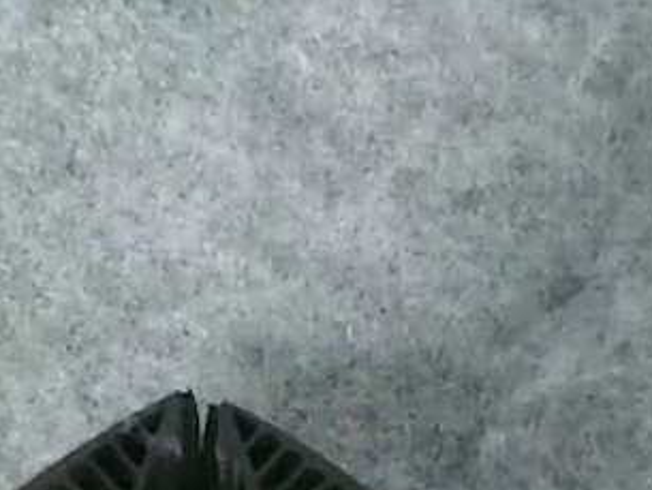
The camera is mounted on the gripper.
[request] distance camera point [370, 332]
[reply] about 0.15 meters
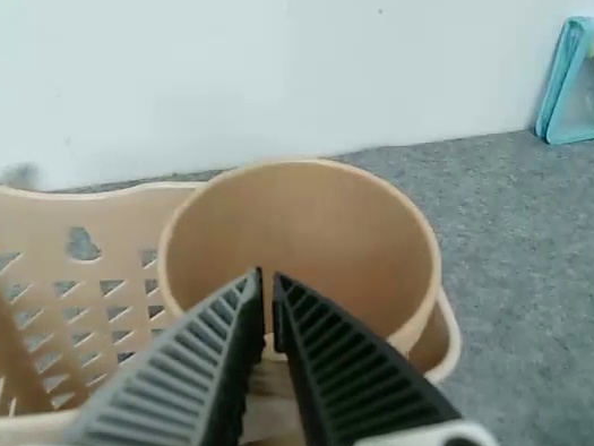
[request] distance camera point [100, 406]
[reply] about 0.09 meters
